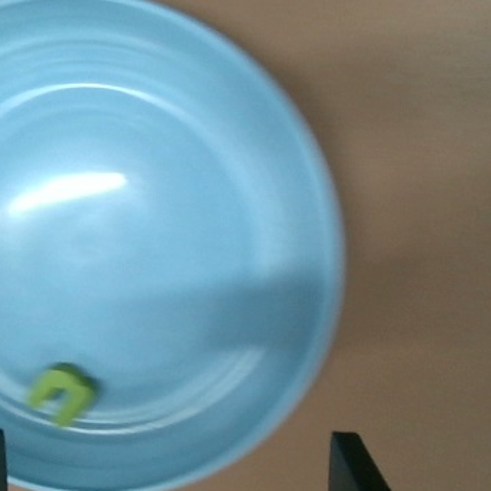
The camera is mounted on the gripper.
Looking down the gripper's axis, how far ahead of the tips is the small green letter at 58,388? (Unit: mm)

76 millimetres

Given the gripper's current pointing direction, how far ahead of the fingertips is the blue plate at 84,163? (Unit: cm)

6.7 centimetres

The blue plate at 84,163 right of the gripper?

no

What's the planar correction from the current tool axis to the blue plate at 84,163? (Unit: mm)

37 millimetres to the left; 93 millimetres up

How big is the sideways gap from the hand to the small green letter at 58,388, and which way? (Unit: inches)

2.1 inches to the left

